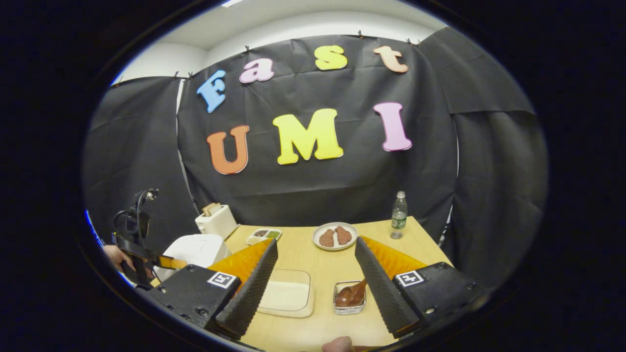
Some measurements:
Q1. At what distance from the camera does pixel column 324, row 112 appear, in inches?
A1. 30.9in.

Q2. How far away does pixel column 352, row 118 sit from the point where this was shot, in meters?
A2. 0.772m.

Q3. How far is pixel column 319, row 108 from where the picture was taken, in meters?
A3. 0.786m.

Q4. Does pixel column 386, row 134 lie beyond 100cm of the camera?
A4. Nope.

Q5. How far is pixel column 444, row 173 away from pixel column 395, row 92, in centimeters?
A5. 63.0cm.

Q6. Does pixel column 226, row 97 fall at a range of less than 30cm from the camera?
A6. Nope.

